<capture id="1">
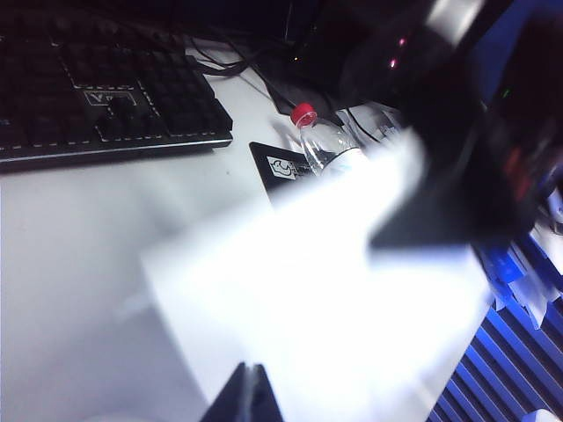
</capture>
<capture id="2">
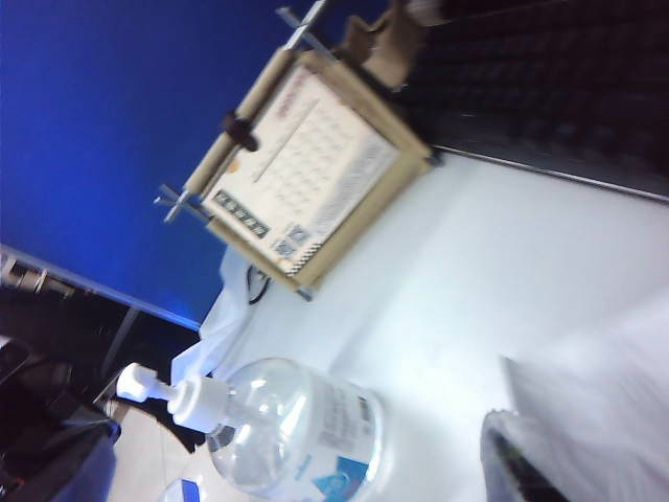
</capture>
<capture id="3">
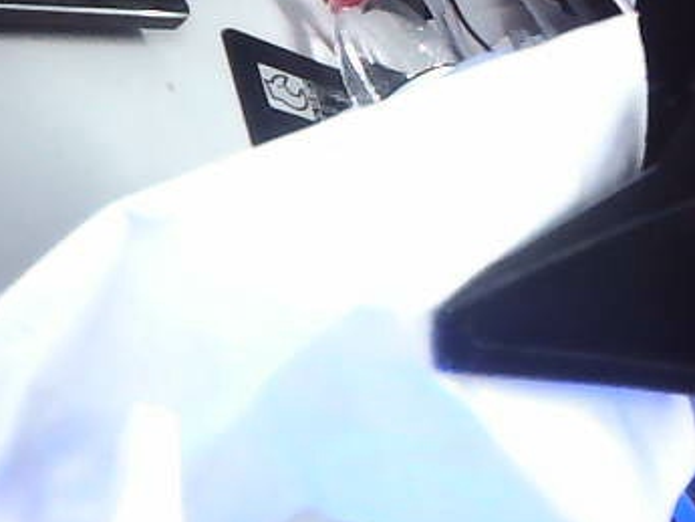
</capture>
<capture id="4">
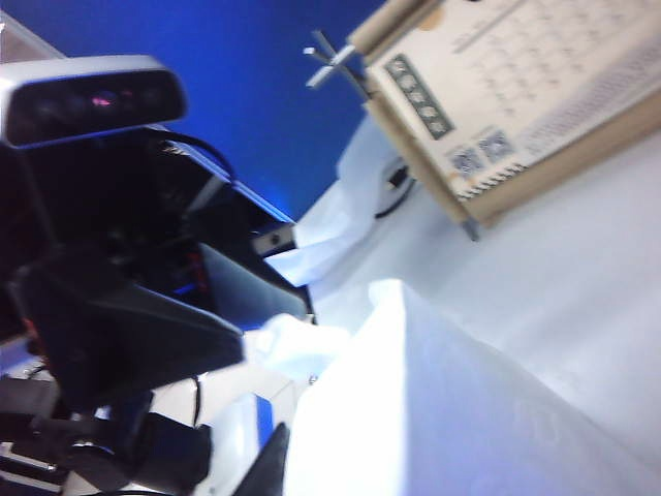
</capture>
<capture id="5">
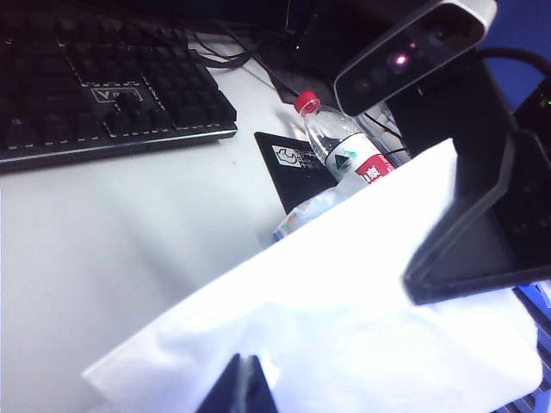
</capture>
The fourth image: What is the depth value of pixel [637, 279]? About 24.7 centimetres
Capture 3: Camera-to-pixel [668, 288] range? About 16.3 centimetres
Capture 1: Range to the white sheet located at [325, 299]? About 38.1 centimetres
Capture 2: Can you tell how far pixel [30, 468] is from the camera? About 35.2 centimetres
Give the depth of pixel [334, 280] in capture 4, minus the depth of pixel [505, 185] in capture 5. 31.1 centimetres
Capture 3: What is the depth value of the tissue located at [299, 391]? About 14.7 centimetres
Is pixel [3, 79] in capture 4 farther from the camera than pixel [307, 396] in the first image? No
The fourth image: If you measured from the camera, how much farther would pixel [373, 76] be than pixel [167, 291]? About 10.3 centimetres
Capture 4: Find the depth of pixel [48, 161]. About 17.7 centimetres
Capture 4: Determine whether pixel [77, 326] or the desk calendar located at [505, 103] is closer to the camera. Pixel [77, 326]
